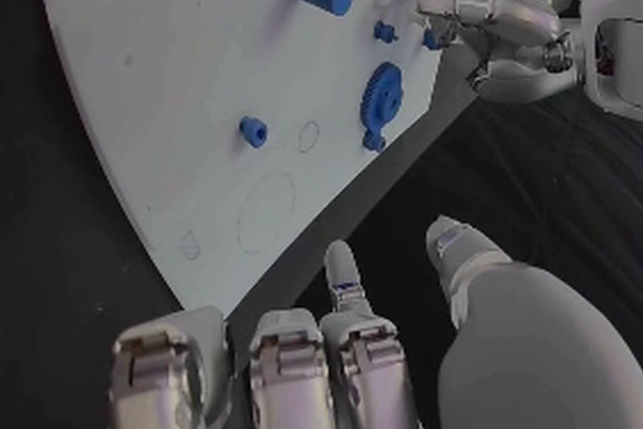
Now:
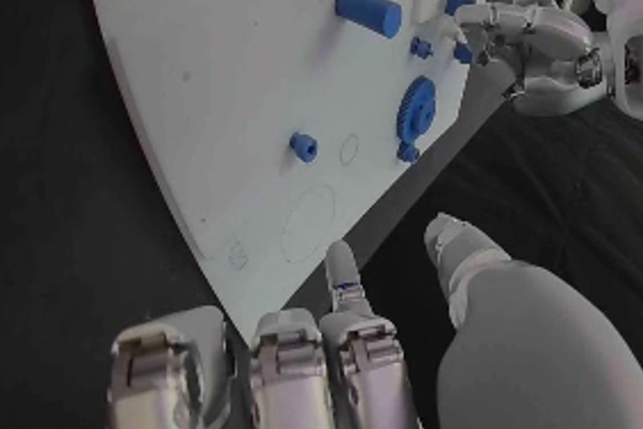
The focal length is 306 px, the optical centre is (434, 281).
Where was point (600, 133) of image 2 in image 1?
[578, 128]
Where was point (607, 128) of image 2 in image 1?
[584, 123]
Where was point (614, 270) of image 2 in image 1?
[591, 265]
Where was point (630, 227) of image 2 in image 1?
[607, 222]
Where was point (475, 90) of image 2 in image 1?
[449, 80]
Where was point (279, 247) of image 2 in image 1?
[235, 237]
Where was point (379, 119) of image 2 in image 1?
[341, 105]
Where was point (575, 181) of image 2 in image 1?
[553, 176]
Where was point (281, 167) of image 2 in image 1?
[231, 153]
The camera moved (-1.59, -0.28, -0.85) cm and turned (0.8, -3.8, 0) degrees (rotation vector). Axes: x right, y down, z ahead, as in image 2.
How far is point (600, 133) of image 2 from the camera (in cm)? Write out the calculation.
In image 1: (578, 128)
Lens distortion: too large to triangulate
Depth ~ 155.3 cm
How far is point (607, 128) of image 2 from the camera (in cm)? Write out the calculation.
In image 1: (584, 123)
Lens distortion: too large to triangulate
Depth ~ 161.0 cm
